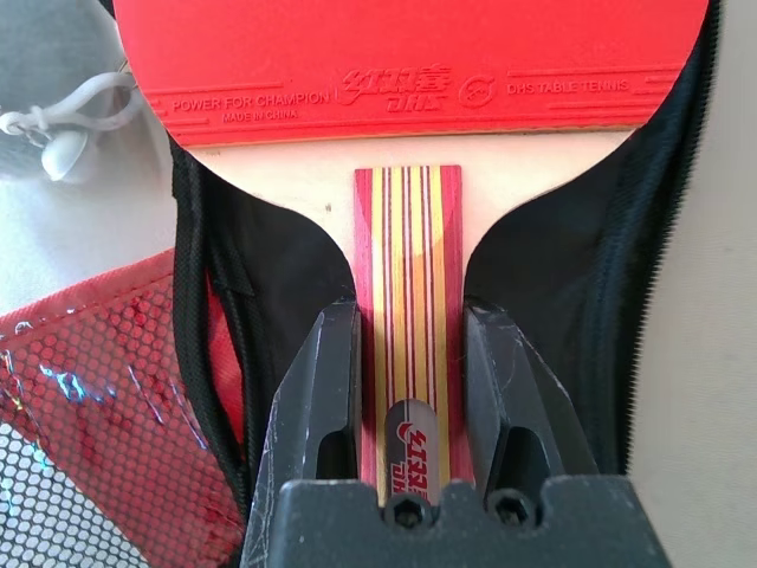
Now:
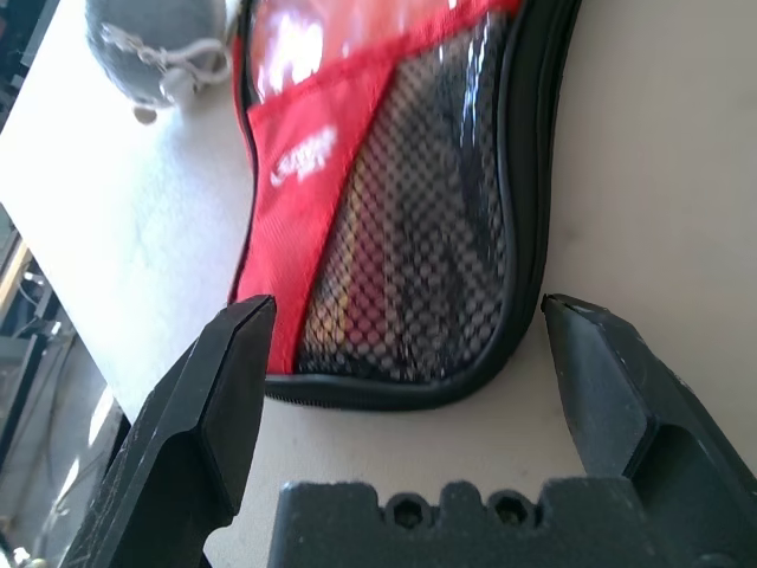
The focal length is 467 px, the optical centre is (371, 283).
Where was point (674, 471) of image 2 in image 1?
on the gripper
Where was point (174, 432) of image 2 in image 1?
on the gripper
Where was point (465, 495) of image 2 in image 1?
on the gripper
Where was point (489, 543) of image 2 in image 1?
on the gripper
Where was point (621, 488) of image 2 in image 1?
on the gripper
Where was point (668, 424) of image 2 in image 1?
on the gripper
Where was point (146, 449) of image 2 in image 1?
on the gripper
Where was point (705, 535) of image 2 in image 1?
on the gripper
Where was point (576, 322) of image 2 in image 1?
on the gripper
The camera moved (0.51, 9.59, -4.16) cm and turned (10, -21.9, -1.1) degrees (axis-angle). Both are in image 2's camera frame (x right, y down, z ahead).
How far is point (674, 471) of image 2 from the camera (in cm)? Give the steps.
Same point in image 1: it moves with the camera, so can't triangulate
Depth by eye ≈ 7.5 cm
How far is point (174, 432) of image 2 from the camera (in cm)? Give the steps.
Same point in image 1: it moves with the camera, so can't triangulate
Depth by eye ≈ 7.3 cm
